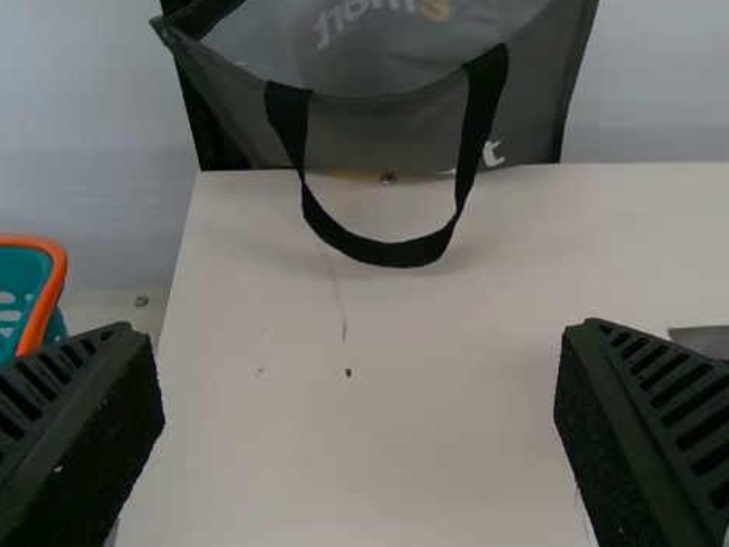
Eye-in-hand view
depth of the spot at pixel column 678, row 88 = 72 cm.
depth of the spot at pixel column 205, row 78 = 41 cm.
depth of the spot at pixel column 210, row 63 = 37 cm.
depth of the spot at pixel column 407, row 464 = 36 cm.
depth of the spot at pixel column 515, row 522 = 33 cm.
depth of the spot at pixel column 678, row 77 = 71 cm.
